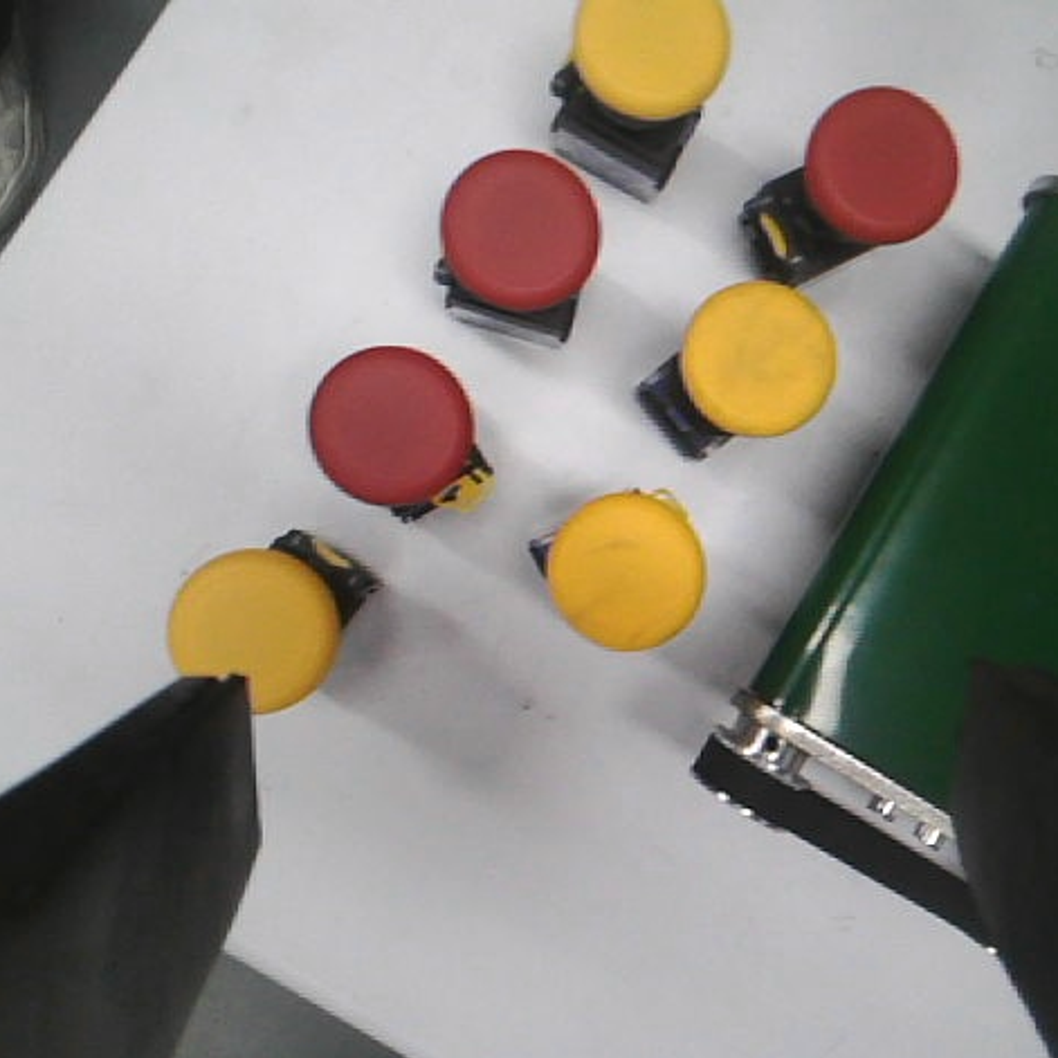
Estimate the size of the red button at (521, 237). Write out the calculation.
Real size ≈ 3.7 cm
Edges: (521, 151), (521, 311)
Apparent size = 311 - 151 = 160 px
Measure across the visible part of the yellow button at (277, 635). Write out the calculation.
Real size ≈ 3.7 cm
Edges: (183, 588), (332, 663)
Apparent size = √((332 - 183)² + (663 - 588)²) = 167 px
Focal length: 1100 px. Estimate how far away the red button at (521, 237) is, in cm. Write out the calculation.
Distance = focal length × real size / apparent size = 1100 × 3.7 / 160 = 25.4 cm
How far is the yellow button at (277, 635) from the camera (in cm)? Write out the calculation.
Distance = focal length × real size / apparent size = 1100 × 3.7 / 167 = 24.4 cm
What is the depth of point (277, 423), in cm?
32.7
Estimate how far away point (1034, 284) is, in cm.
27.6
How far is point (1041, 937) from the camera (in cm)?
9.7
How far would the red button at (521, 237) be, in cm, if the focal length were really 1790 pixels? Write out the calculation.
Distance = focal length × real size / apparent size = 1790 × 3.7 / 160 = 41.4 cm
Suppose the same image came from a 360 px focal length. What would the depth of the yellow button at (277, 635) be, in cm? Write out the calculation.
Distance = focal length × real size / apparent size = 360 × 3.7 / 167 = 8.0 cm
